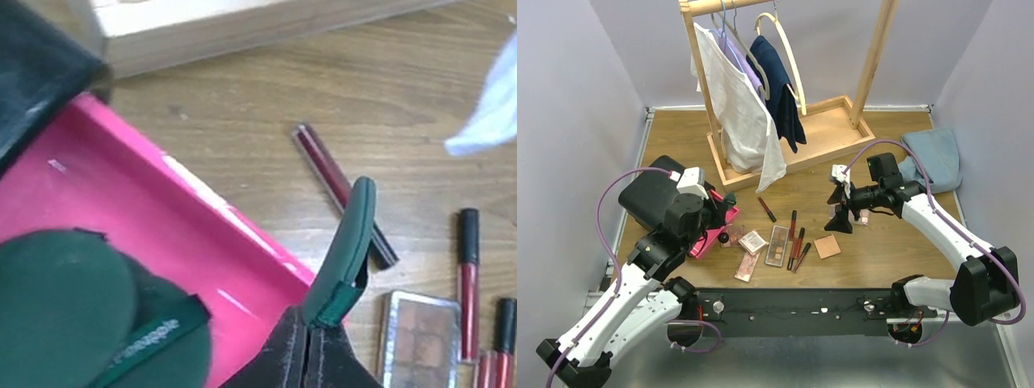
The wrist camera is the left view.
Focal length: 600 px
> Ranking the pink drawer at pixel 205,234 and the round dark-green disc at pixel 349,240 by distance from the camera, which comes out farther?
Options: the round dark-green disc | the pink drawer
the pink drawer
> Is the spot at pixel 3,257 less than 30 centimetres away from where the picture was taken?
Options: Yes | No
Yes
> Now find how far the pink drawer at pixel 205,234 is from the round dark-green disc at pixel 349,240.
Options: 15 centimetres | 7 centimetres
7 centimetres
